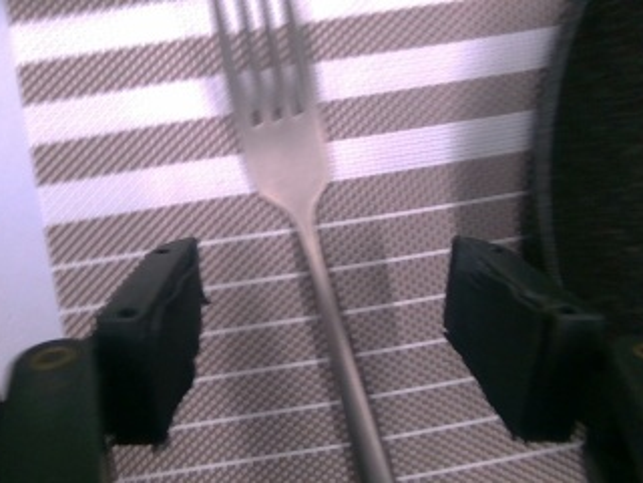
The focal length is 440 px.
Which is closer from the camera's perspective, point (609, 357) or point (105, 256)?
point (609, 357)

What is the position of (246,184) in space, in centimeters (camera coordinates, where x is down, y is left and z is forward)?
(-1.6, 2.2, 12.4)

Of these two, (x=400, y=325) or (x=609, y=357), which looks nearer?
(x=609, y=357)

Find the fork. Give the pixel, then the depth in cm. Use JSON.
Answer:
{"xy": [304, 192], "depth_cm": 12.4}

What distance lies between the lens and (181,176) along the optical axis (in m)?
0.122

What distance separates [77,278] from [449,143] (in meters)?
0.114

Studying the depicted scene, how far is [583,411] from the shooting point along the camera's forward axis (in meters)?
0.070

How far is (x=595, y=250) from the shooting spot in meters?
0.118

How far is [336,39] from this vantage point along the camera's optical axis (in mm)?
125

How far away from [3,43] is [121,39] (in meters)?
0.034

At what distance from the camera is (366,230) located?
0.127 m

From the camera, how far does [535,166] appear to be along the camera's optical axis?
4.28 inches

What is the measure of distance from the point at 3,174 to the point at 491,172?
0.141 metres

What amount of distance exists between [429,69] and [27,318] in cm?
13.6

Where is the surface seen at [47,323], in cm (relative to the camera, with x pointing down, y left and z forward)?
(2.3, 7.9, 11.9)

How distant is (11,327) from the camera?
0.119 m

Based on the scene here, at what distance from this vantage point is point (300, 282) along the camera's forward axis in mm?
126
